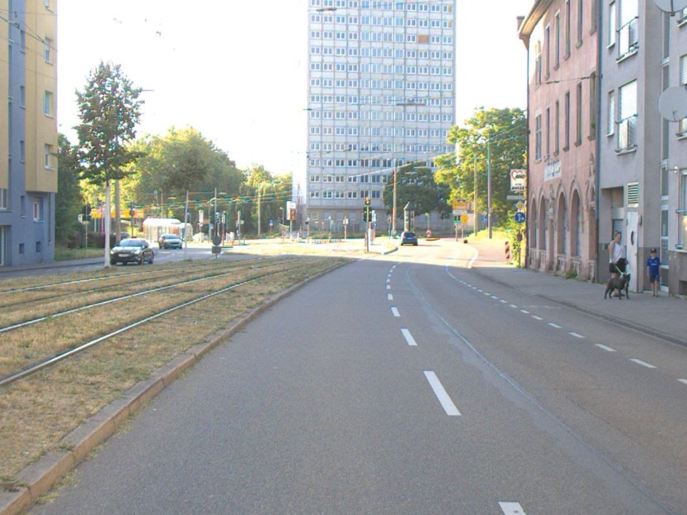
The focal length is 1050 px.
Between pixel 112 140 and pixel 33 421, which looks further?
pixel 112 140

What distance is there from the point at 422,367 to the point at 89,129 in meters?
30.8

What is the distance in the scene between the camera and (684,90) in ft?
82.7

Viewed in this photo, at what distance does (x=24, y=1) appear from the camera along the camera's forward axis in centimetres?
5485

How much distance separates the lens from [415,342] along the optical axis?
51.1 ft

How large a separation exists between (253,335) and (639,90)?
1856 centimetres

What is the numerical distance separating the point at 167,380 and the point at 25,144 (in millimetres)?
47898

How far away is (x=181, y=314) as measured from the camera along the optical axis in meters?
17.8

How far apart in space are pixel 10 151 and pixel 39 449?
49584 mm

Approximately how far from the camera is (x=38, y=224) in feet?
188

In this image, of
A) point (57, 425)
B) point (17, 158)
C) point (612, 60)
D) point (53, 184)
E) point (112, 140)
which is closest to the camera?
point (57, 425)

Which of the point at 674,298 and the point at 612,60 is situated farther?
the point at 612,60

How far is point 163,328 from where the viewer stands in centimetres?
1543

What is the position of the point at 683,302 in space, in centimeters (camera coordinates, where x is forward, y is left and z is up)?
(2483, -796, -100)

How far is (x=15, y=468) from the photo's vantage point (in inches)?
245

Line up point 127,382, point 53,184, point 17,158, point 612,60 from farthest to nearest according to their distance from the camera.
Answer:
point 53,184 > point 17,158 > point 612,60 > point 127,382

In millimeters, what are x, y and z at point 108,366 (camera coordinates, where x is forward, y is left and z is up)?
(10851, 2429, -1076)

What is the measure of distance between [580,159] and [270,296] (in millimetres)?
17745

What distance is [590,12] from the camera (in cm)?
3743

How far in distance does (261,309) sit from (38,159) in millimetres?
37961

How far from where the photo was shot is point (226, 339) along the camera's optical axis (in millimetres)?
15190

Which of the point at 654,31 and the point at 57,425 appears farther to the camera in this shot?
the point at 654,31

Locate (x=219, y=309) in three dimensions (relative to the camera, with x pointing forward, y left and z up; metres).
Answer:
(19.16, 2.27, -0.92)
